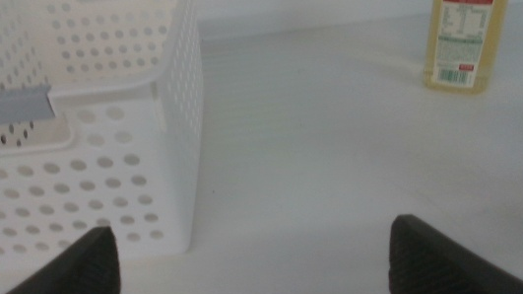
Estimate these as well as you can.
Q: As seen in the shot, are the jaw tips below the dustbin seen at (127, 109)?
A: Yes
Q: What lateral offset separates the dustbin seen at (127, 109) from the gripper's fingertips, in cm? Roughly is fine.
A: Left by 6 cm
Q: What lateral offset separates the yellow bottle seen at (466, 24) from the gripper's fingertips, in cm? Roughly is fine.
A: Right by 19 cm
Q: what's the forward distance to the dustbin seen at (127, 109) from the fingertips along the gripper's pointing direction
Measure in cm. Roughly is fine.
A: 12 cm
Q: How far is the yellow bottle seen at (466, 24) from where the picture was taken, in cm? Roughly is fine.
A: 40 cm
